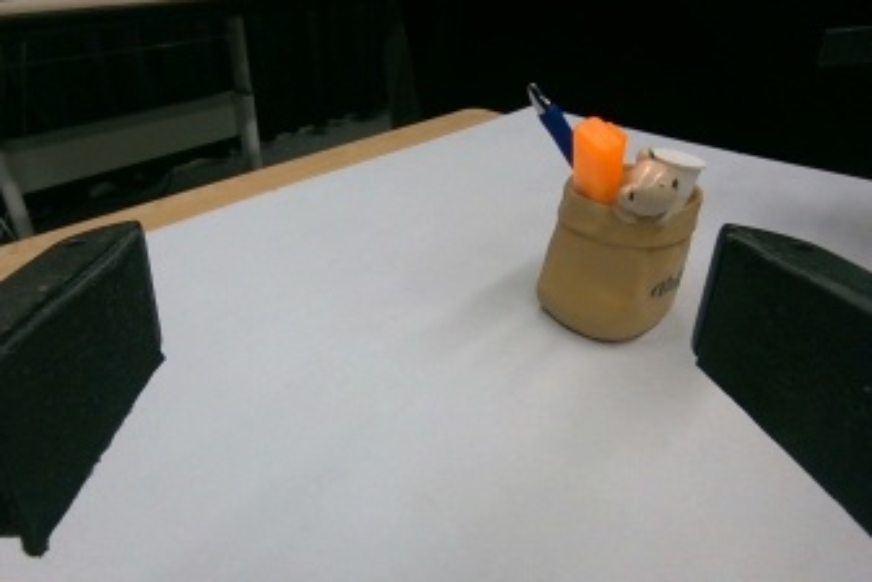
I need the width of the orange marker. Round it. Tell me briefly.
Close to 2 cm.

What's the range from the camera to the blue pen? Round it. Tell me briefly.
Maybe 31 cm.

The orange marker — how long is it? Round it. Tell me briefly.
Somewhere around 4 cm.

